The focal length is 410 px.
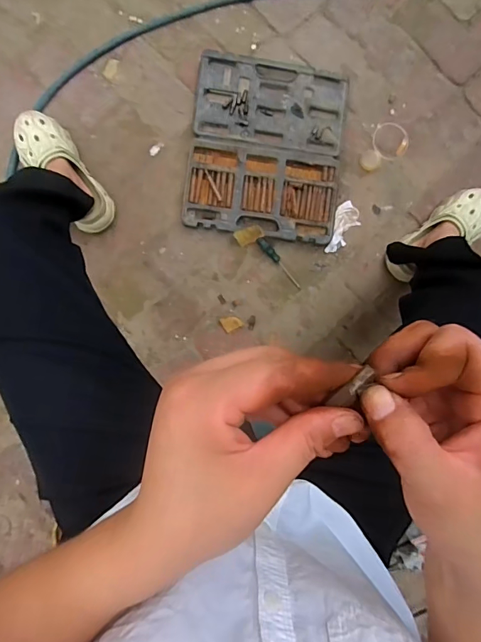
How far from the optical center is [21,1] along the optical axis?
0.908m

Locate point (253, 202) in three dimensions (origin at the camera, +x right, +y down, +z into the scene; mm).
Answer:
(28, -260, 910)

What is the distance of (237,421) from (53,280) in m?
0.415

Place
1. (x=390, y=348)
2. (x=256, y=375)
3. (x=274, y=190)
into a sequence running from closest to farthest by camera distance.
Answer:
(x=256, y=375) < (x=390, y=348) < (x=274, y=190)

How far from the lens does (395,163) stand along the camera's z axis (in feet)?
3.122

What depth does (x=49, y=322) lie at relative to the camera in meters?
0.504

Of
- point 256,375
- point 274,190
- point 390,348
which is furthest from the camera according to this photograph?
point 274,190

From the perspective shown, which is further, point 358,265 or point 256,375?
point 358,265

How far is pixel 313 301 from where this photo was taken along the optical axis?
949 mm

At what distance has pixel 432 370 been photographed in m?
0.188

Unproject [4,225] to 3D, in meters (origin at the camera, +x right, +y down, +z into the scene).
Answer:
(-0.275, -0.112, 0.484)

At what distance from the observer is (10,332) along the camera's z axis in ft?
1.555

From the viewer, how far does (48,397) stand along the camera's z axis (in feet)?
1.650

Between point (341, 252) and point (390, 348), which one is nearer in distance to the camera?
point (390, 348)

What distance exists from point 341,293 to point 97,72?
731 mm

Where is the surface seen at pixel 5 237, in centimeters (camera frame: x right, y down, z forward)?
(-27.5, -9.7, 48.4)

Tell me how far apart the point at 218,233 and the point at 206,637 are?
779 mm

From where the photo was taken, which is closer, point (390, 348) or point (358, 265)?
point (390, 348)

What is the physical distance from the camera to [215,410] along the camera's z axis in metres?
0.174

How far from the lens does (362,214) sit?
0.962 m

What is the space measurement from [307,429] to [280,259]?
2.533 ft

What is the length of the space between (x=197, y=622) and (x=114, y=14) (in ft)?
3.700

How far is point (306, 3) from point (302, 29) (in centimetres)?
6.5
